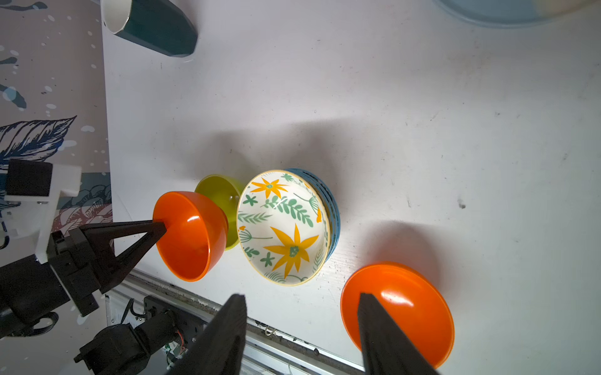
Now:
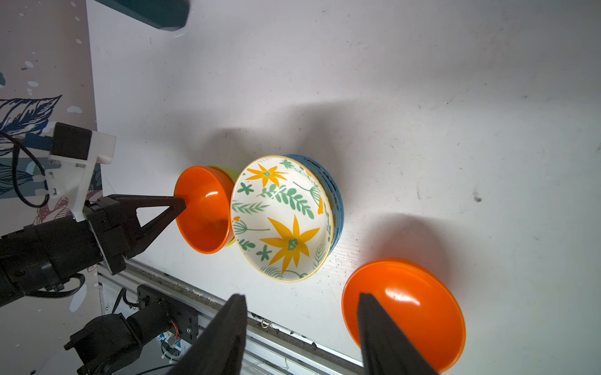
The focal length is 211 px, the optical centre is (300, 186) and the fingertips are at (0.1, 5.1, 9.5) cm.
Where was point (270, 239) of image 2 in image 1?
[273, 247]
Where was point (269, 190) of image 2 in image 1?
[271, 201]
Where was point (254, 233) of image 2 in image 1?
[258, 242]
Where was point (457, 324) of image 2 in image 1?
[447, 324]
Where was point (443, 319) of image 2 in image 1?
[434, 319]
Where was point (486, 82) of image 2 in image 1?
[464, 101]
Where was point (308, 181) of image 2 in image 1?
[307, 192]
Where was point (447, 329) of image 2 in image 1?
[438, 329]
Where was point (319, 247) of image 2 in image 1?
[318, 252]
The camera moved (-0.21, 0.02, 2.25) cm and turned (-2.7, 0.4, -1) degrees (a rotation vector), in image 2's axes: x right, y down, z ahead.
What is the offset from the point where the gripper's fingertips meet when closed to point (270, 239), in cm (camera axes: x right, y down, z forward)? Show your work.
In image 1: (273, 247)
Lens distortion: small
Corrected for the turn = (273, 247) rotated by (2.7, -0.4, 1) degrees = (271, 236)
Shift in y = 236 - 239 = -3 px, too small to triangulate
Depth ≈ 25.7 cm
Right of the camera ≈ -3.7 cm
Down from the camera ≈ 6.1 cm
Offset = (right, down, depth) - fingertips = (-3.7, 6.1, 25.7) - (0.1, 5.1, 9.5) = (-3.8, 1.0, 16.2) cm
Between the fingers? no
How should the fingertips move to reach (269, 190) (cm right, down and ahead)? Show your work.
In image 1: (271, 201)
Lens distortion: small
Corrected for the turn = (271, 201) rotated by (2.7, -0.4, 1) degrees = (269, 191)
Shift in y = 191 - 190 = 1 px, too small to triangulate
Depth ≈ 26.0 cm
Right of the camera = (x - centre x) · depth / focal length = (269 - 300) · 26.0 / 211 = -3.8 cm
Down from the camera = (y - centre y) · depth / focal length = (190 - 186) · 26.0 / 211 = 0.5 cm
Offset = (right, down, depth) - fingertips = (-3.8, 0.5, 26.0) - (0.1, 5.1, 9.5) = (-3.9, -4.6, 16.5) cm
Between the fingers? no
